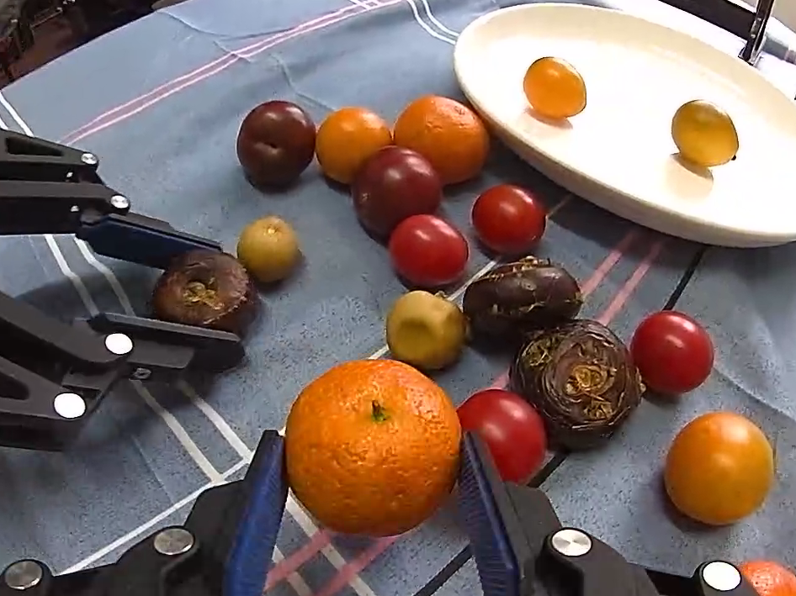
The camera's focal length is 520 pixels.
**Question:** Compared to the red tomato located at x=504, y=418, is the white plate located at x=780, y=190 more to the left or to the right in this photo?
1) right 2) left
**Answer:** 1

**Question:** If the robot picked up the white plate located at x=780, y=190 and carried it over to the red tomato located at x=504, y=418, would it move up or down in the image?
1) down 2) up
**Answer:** 1

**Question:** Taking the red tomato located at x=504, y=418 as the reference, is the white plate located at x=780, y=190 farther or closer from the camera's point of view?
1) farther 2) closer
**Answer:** 1

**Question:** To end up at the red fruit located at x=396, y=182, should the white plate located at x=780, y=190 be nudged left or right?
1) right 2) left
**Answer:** 2

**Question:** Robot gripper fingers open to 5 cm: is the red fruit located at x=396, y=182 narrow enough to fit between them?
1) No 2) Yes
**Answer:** 2

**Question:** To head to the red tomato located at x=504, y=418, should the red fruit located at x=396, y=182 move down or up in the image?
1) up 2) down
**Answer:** 2

